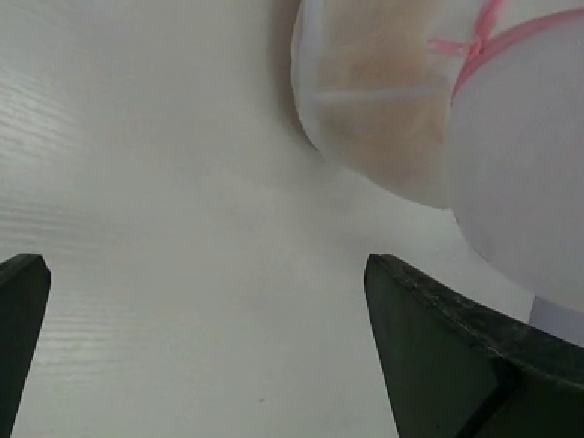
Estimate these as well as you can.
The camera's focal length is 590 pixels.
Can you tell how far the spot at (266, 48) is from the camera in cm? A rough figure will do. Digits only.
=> 33
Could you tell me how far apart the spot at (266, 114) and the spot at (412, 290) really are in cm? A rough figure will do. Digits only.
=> 24
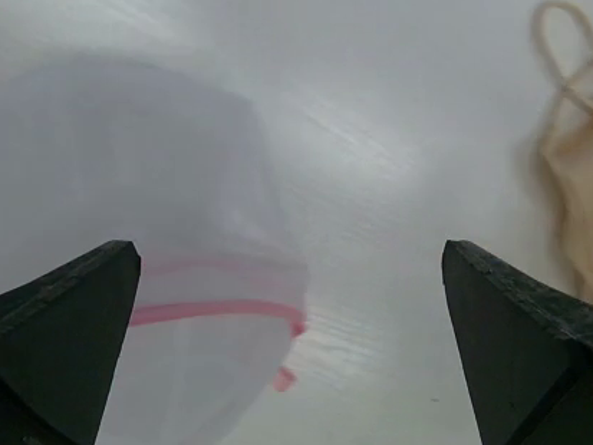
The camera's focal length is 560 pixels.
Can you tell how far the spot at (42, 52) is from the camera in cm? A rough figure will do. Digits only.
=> 24
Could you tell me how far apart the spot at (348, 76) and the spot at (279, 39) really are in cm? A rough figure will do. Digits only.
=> 4
